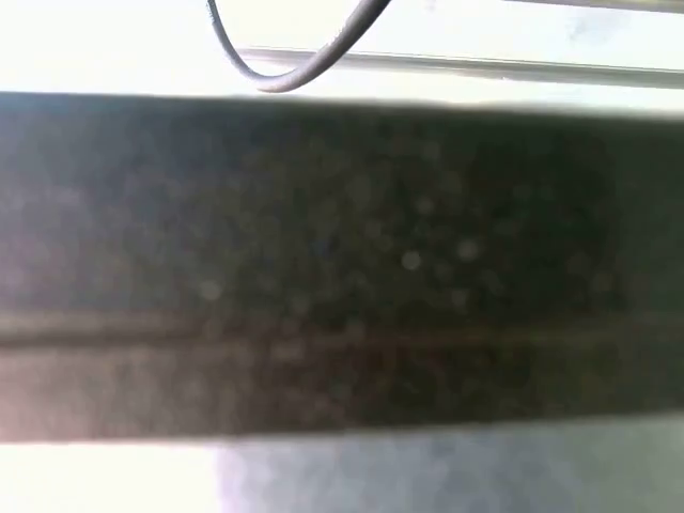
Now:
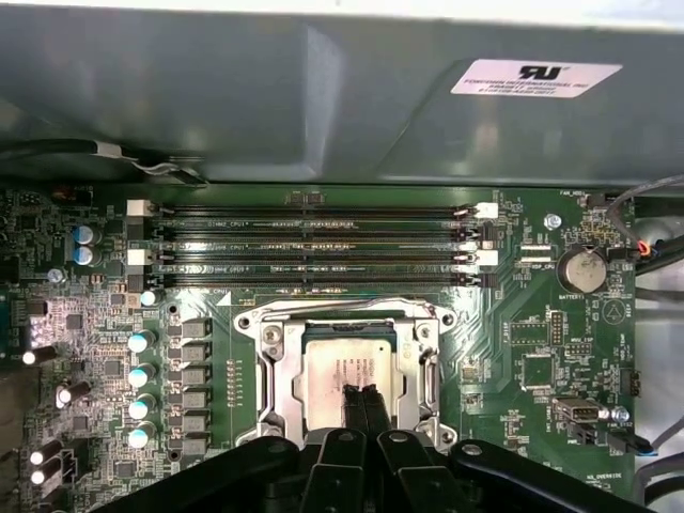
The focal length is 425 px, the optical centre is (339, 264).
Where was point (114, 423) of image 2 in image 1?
out of view
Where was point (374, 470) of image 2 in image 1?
out of view
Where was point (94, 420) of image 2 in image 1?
out of view
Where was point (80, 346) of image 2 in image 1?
out of view
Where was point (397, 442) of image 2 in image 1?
out of view
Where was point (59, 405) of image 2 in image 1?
out of view
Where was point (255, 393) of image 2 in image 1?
out of view
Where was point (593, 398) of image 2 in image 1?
out of view
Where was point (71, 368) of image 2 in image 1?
out of view
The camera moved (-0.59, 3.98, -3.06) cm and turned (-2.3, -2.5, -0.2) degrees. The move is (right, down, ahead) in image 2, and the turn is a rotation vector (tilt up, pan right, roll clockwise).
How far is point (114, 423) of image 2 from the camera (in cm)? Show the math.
Same point in image 1: out of view, so can't triangulate
Depth by eye ≈ 19.1 cm
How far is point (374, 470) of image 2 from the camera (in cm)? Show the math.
Same point in image 1: out of view, so can't triangulate
Depth by eye ≈ 11.2 cm
